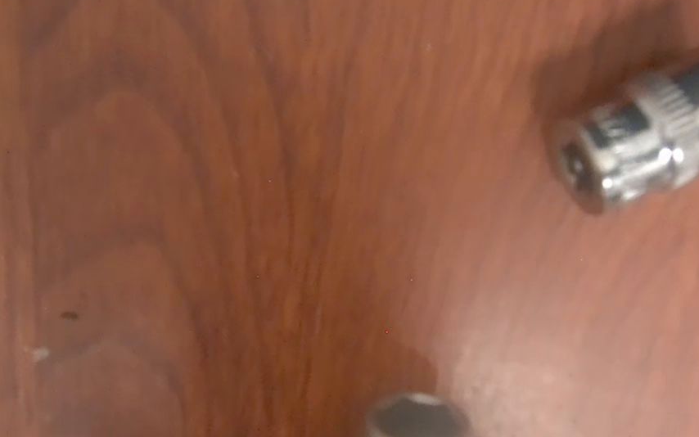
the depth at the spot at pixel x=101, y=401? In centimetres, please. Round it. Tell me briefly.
The camera is 9 cm from the spot at pixel x=101, y=401.
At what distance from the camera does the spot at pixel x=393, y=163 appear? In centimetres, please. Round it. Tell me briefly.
Close to 9 cm.
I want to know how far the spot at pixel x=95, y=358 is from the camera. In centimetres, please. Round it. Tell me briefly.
That's 9 cm.
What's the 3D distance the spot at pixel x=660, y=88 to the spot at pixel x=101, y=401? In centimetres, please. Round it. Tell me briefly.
Around 10 cm.
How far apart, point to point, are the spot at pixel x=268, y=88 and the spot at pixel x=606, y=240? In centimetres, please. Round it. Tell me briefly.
It's about 6 cm.
